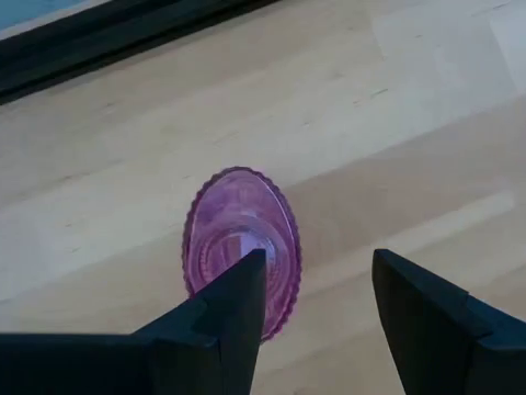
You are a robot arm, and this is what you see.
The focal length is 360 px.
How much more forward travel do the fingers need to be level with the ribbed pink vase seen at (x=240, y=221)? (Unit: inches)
0.5 inches.
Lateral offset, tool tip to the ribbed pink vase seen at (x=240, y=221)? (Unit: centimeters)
Left 2.5 centimeters.
